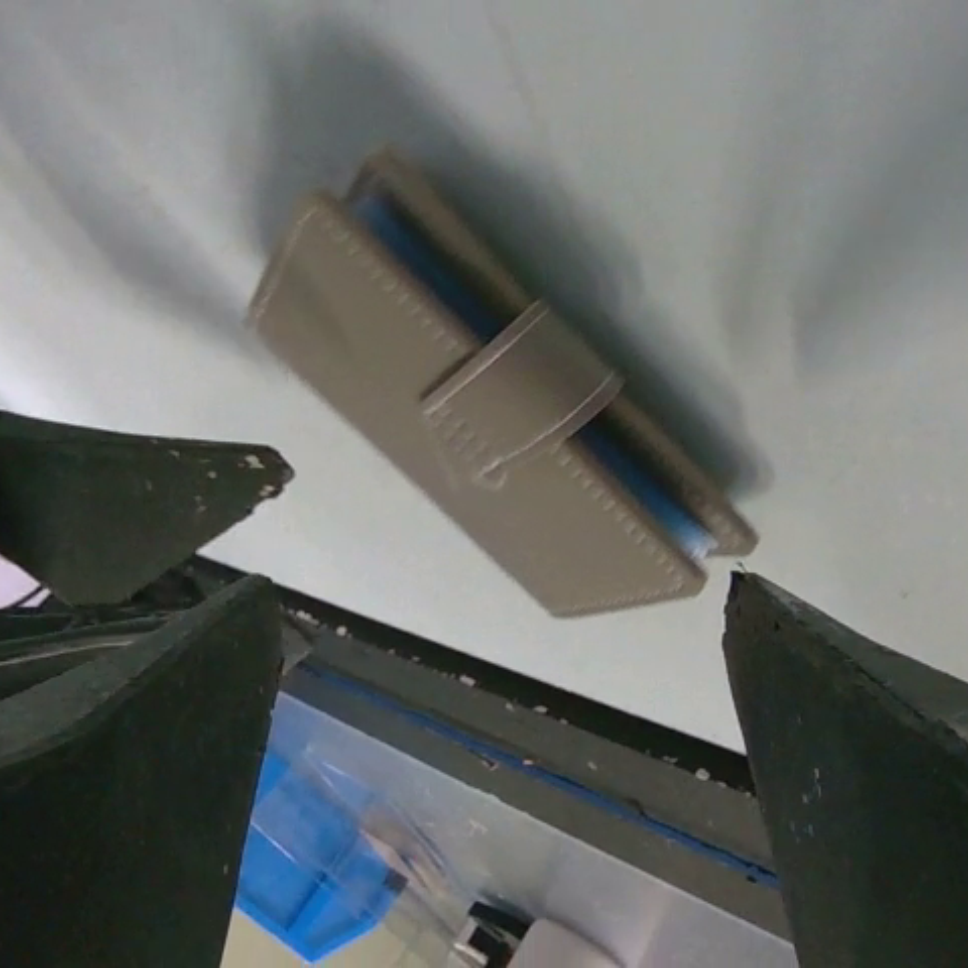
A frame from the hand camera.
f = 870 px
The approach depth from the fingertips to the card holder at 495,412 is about 3.1cm.
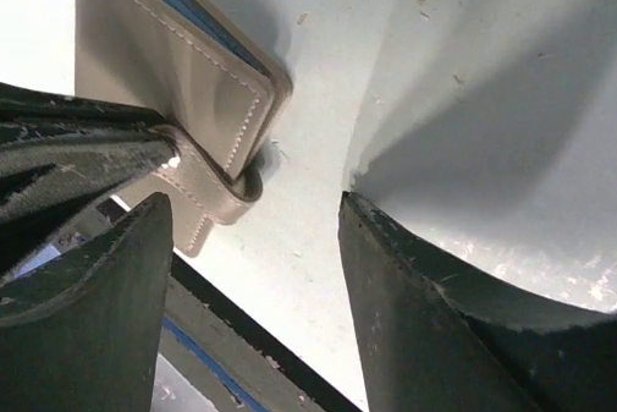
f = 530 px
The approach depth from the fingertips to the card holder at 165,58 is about 2.8cm.
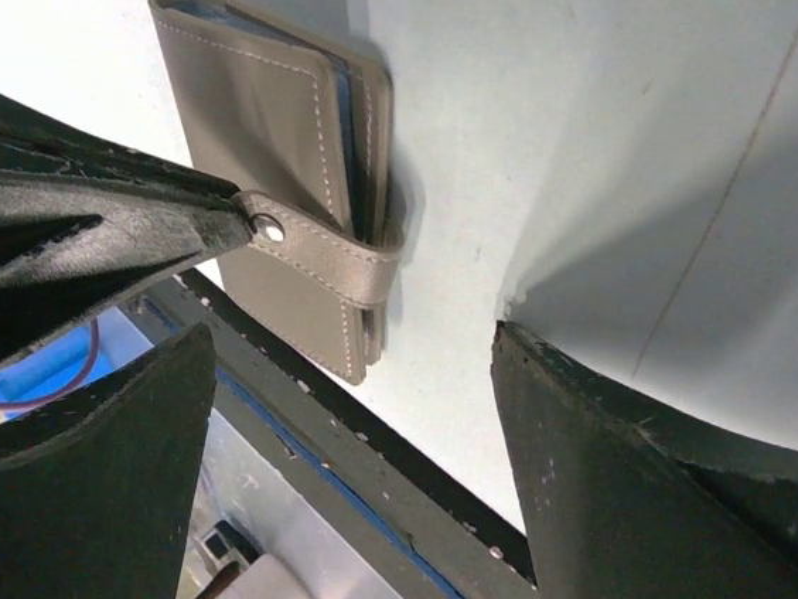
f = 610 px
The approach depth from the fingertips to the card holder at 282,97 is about 3.4cm.
